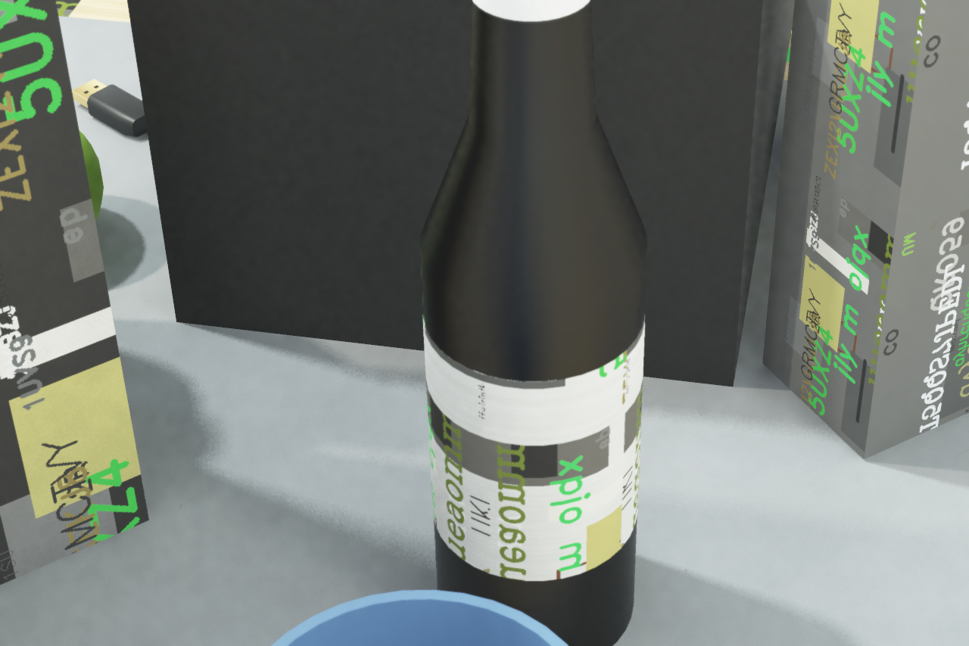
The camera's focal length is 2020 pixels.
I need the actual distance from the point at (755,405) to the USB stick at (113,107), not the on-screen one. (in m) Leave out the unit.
0.30
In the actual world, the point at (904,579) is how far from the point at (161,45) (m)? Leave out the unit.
0.29
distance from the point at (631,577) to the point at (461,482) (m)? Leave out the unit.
0.07
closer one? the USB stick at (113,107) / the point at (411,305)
point at (411,305)
